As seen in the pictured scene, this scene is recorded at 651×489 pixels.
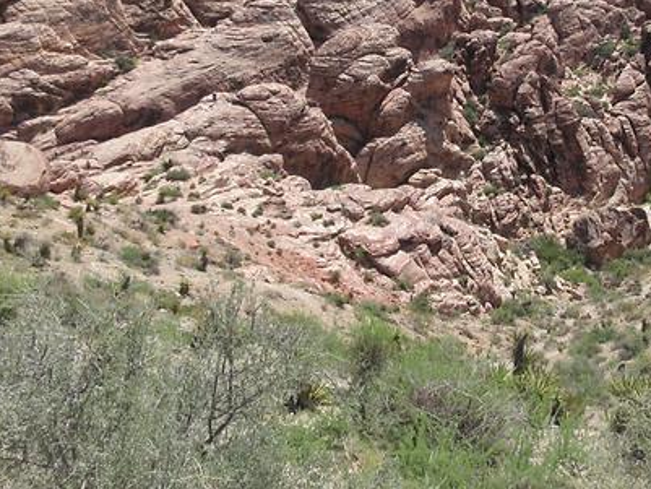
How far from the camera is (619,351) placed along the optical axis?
61.9ft

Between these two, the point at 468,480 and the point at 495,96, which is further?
the point at 495,96

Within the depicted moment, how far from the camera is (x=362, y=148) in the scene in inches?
997

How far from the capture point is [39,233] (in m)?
16.8

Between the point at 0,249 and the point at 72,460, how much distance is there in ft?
35.8

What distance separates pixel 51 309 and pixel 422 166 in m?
20.3

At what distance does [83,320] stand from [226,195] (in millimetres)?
16018

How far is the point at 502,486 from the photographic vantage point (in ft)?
27.7

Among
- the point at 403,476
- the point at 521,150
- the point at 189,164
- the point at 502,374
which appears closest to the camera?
the point at 403,476

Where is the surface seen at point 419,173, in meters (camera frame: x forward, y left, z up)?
(25.25, -2.96, 2.24)

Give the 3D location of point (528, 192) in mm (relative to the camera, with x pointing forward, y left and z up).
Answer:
(27574, -7004, 1785)

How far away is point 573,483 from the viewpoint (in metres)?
8.76

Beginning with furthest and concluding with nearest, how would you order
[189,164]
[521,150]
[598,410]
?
[521,150] > [189,164] > [598,410]

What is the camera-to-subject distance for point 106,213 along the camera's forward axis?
19714mm

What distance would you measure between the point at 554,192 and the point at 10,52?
17.7 m

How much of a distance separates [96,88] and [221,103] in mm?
3436

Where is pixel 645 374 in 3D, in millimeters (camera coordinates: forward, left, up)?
(15951, -6315, -2548)

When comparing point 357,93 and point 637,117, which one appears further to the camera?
point 637,117

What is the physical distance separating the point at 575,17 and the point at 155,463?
102ft

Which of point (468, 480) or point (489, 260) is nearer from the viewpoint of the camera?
point (468, 480)

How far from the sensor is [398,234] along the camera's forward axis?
73.6ft

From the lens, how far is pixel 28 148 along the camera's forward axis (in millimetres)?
20618

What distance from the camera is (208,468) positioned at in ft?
17.1
